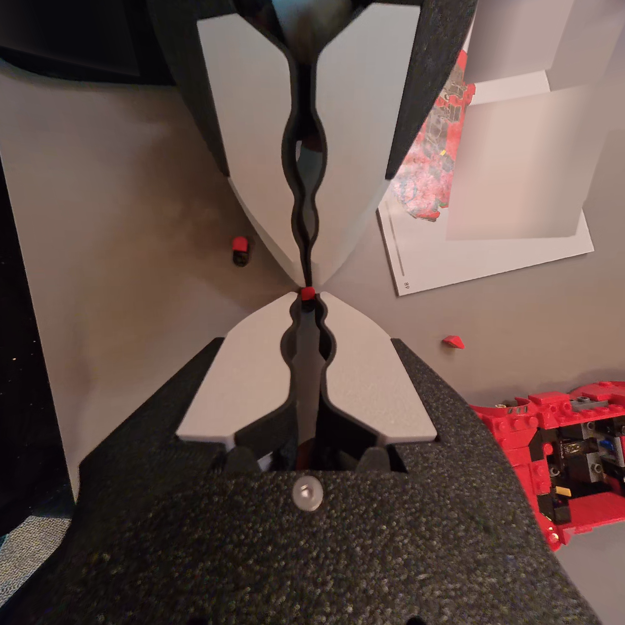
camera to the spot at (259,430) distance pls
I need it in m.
0.067 m

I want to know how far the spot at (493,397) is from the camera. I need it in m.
0.156 m

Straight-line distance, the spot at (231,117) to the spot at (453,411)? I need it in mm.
113 mm

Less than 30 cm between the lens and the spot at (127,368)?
yes

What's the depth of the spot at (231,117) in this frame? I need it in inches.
3.4 in

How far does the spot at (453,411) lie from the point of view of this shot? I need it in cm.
7.0 cm

